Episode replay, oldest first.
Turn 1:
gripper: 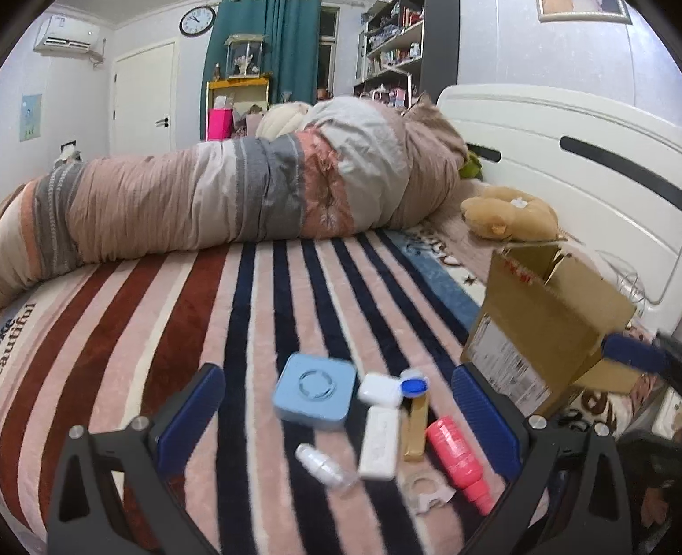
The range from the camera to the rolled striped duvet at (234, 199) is 519 mm.
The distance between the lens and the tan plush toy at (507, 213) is 528 mm.
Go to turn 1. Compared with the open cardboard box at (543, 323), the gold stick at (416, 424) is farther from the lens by 47 mm.
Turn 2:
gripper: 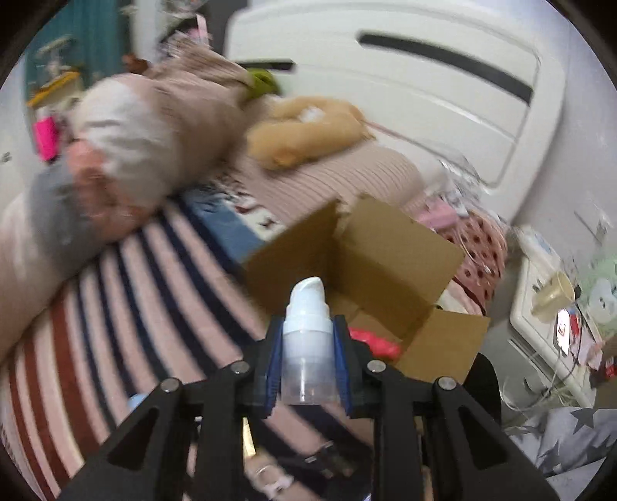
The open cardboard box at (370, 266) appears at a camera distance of 287 mm.
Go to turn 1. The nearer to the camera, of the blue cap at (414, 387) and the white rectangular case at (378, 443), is the white rectangular case.
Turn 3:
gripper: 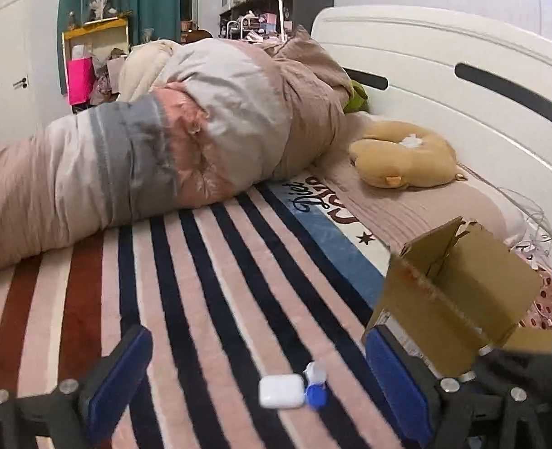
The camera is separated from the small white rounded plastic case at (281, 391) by 280 mm.
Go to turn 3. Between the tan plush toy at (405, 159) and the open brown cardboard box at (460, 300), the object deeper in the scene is the tan plush toy.
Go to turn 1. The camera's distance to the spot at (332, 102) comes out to 624 mm.
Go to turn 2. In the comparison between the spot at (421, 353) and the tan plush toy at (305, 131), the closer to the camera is the spot at (421, 353).
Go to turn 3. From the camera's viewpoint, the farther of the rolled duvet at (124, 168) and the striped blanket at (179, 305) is the rolled duvet.
